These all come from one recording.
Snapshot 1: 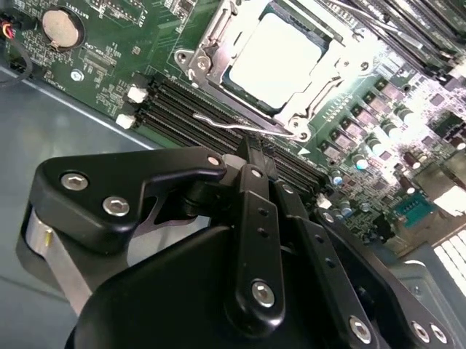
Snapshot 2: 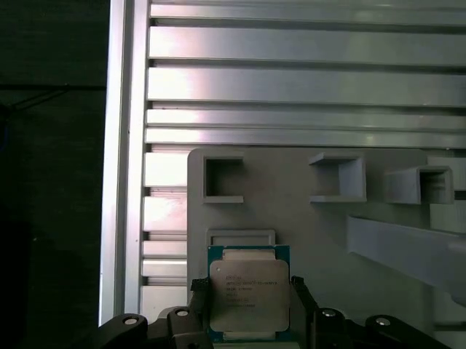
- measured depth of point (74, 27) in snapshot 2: 1142 mm
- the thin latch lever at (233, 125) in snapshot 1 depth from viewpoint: 194 mm
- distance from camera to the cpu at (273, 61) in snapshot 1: 165 mm
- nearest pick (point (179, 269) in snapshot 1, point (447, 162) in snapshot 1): point (179, 269) in snapshot 1
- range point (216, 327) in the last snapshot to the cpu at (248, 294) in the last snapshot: 24 mm
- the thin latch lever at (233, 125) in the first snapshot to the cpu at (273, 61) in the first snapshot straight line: 49 mm
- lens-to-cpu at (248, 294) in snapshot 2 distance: 152 mm
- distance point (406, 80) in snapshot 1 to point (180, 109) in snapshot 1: 141 mm
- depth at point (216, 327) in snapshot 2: 152 mm
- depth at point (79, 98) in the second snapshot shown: 1121 mm
